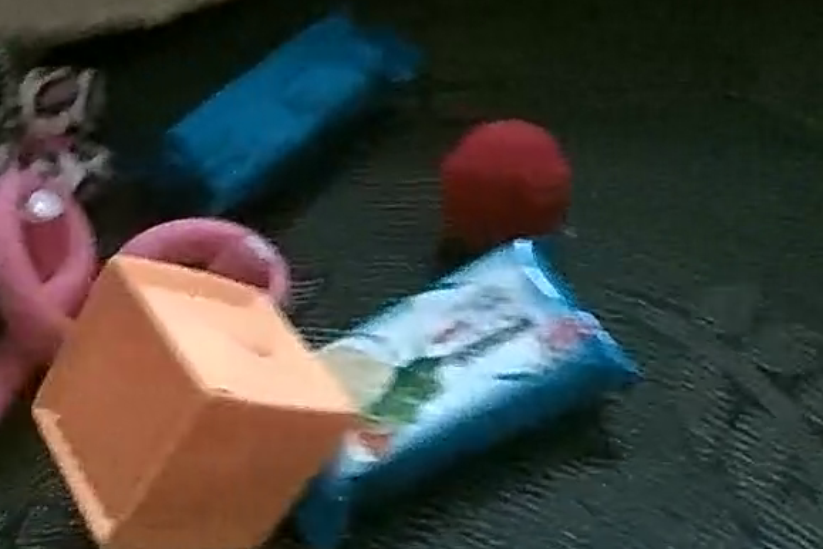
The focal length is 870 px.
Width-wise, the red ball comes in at 3.9 cm.
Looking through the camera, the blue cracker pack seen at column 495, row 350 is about 23.0 cm away.
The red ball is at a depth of 24.8 cm.
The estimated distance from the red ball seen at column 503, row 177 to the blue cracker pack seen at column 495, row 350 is 5.4 cm.
